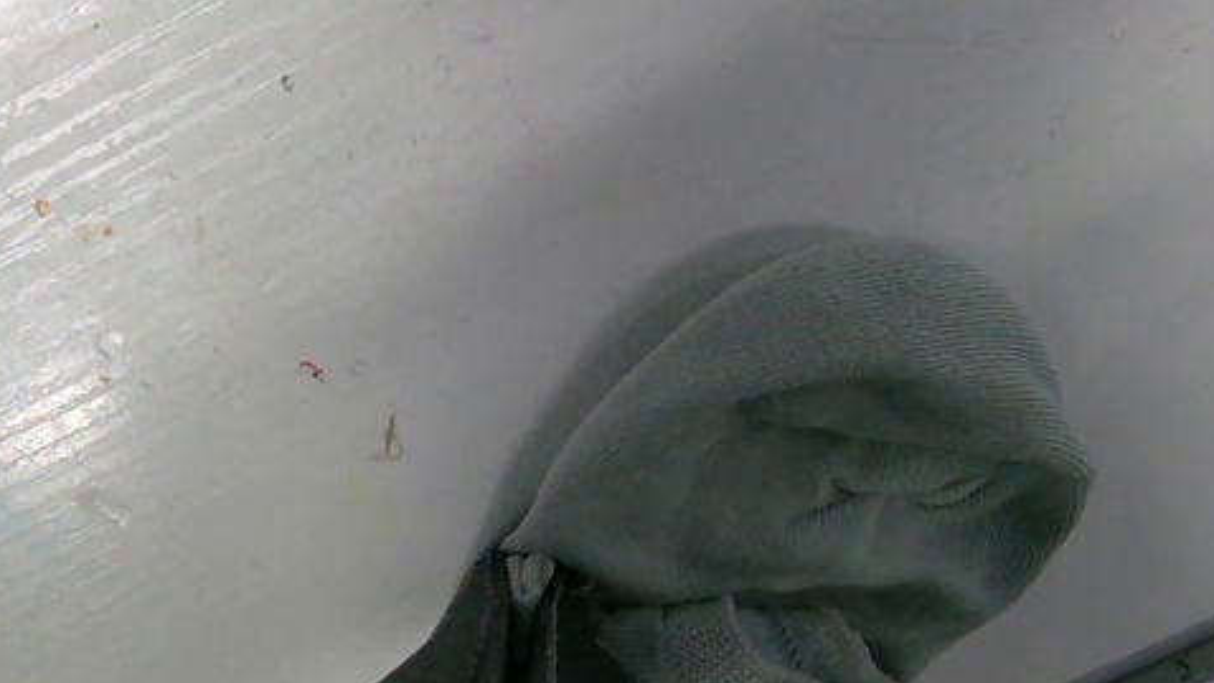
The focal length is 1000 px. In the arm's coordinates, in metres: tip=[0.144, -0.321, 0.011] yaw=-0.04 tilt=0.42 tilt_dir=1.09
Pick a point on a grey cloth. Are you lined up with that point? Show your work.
Grey cloth: at (808, 470)
Spot straight below the gripper: (529, 564)
Gap right in the image ≈ 0.038 m
Gap up in the image ≈ 0.020 m
Image right, in the arm's axes = (cos(yaw), sin(yaw)) = (cos(-0.04), sin(-0.04)) = (0.999, -0.040)
Image up, in the arm's axes = (-sin(yaw), cos(yaw)) = (0.040, 0.999)
Move = gap right · image right + gap up · image up = 0.038 · (0.999, -0.040) + 0.020 · (0.040, 0.999) = (0.039, 0.018) m
Goal = tip + move = (0.144, -0.321) + (0.039, 0.018) = (0.183, -0.303) m
Distance to move = √(0.039² + 0.018²) = 0.043 m
Lined up (within 0.02 m)? 0.043 ≥ 0.02, so no
